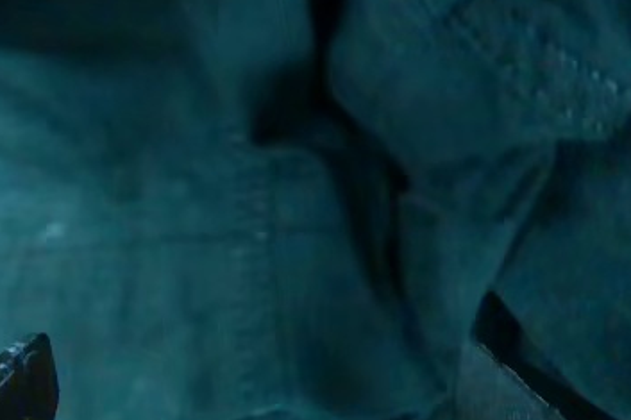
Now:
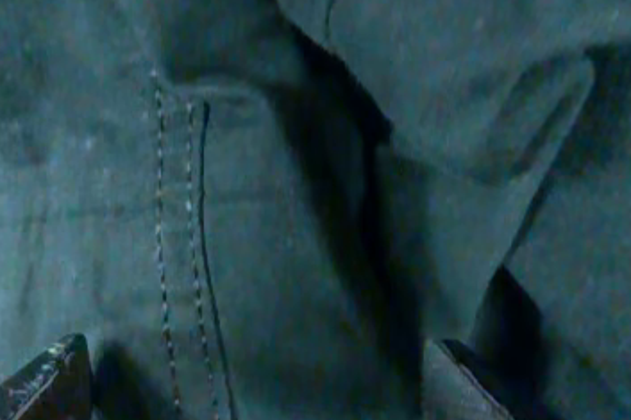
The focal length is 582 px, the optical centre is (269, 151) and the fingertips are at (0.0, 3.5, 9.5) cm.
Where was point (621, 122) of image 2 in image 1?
[575, 187]
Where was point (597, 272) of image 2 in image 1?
[559, 294]
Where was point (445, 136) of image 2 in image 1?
[450, 191]
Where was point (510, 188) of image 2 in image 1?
[497, 230]
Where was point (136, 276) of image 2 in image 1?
[218, 288]
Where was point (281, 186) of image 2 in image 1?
[331, 223]
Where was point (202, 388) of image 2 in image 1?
[264, 374]
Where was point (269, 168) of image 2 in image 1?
[322, 210]
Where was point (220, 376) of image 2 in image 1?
[279, 365]
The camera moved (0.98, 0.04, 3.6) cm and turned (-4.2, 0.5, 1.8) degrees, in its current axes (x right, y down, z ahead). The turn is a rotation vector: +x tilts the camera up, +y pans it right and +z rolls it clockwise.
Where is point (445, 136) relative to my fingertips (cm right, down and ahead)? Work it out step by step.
Match in image 1: (450, 191)
Lens distortion: small
With the camera's turn undone = (450, 191) rotated by (4.2, -0.5, -1.8) degrees = (445, 143)
Parallax in y = 143 − 136 = 7 px, too small to triangulate
Estimated depth ≈ 7.8 cm
Right of the camera = (x − centre x) × depth / focal length = (445 − 269) × 7.8 / 582 = 2.4 cm
Down from the camera = (y − centre y) × depth / focal length = (136 − 151) × 7.8 / 582 = -0.2 cm
From the fingertips = (right, down, depth) − fingertips = (2.4, -0.2, 7.8) − (0.0, 3.5, 9.5) = (2.4, -3.7, -1.7) cm
Between the fingers? no
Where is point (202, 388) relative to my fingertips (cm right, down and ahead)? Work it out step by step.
Match in image 1: (264, 374)
Lens distortion: small
With the camera's turn undone = (264, 374) rotated by (4.2, -0.5, -1.8) degrees = (265, 326)
Parallax in x = 265 − 202 = 63 px
Pixels from centre = 265 − 269 = -4 px
Depth = (focal length × move right − pixels from centre × move ahead) / parallax = (582 × 0.98 − (-4) × 3.6) / 63 = (570.36 − (-14.4)) / 63 = 584.76 / 63 = 9.3 cm
Right of the camera = (x − centre x) × depth / focal length = (202 − 269) × 9.3 / 582 = -1.1 cm
Down from the camera = (y − centre y) × depth / focal length = (388 − 151) × 9.3 / 582 = 3.8 cm
From the fingertips = (right, down, depth) − fingertips = (-1.1, 3.8, 9.3) − (0.0, 3.5, 9.5) = (-1.1, 0.3, -0.2) cm
Between the fingers? yes
